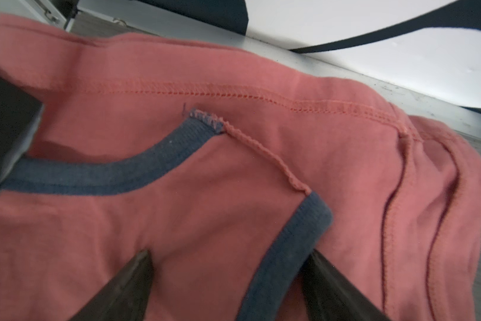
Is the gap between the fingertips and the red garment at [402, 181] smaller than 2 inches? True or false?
False

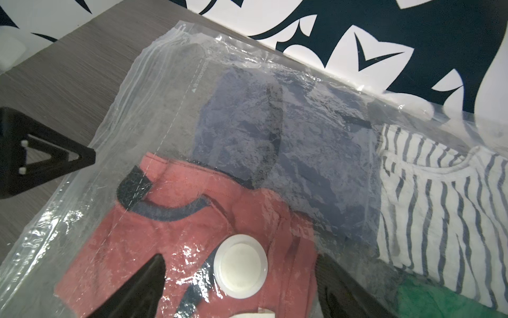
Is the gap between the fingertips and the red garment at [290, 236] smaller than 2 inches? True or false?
False

